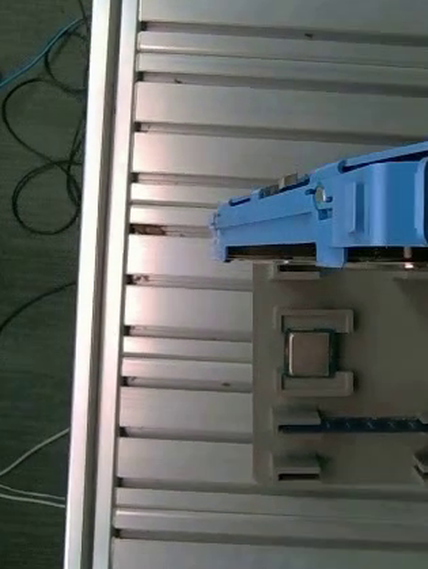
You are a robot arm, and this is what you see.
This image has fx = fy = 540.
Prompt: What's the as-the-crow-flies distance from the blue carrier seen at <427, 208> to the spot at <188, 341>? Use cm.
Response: About 34 cm.

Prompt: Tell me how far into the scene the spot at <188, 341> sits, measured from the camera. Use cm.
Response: About 43 cm.

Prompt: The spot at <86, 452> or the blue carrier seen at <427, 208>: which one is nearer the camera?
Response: The blue carrier seen at <427, 208>.

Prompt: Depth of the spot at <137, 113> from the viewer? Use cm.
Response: About 42 cm.

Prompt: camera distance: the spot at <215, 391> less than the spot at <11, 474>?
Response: Yes.

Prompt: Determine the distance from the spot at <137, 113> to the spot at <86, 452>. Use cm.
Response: About 27 cm.

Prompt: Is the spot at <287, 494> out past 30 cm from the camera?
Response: Yes.

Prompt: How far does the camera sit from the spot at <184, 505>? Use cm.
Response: About 44 cm.

